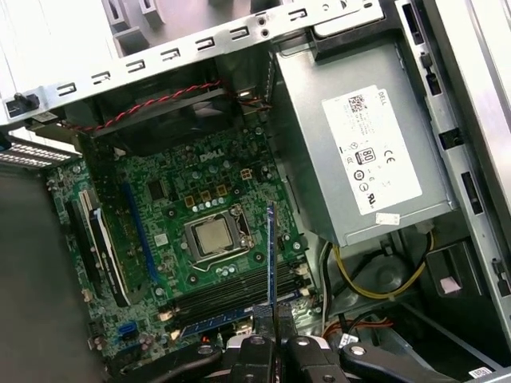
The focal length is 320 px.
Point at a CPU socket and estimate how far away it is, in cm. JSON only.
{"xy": [219, 237], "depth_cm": 33.8}
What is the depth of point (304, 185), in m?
0.27
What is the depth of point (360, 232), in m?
0.20
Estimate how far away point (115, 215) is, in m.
0.29
